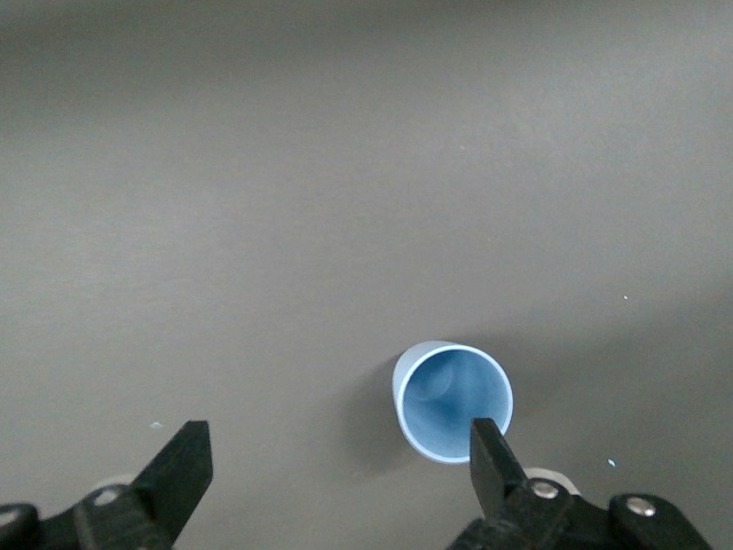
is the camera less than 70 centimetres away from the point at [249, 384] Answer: yes
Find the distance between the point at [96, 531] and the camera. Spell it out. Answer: nine centimetres
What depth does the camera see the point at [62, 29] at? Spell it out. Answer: thirty-eight centimetres
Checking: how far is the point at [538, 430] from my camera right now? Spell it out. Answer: forty-one centimetres
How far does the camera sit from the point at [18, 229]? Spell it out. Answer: thirty-seven centimetres
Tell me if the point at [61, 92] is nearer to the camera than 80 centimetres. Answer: yes
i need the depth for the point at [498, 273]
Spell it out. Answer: forty-one centimetres
